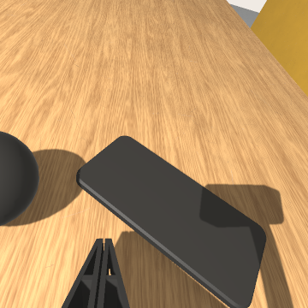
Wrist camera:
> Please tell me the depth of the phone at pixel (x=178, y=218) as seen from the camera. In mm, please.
That's 171 mm.
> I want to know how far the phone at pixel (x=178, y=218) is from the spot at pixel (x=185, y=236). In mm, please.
Around 13 mm.
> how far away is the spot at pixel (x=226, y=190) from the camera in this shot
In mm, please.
That's 217 mm.
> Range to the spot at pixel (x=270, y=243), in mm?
About 194 mm from the camera.
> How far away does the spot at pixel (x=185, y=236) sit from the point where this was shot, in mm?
About 163 mm.
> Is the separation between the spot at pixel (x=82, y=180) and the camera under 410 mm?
Yes
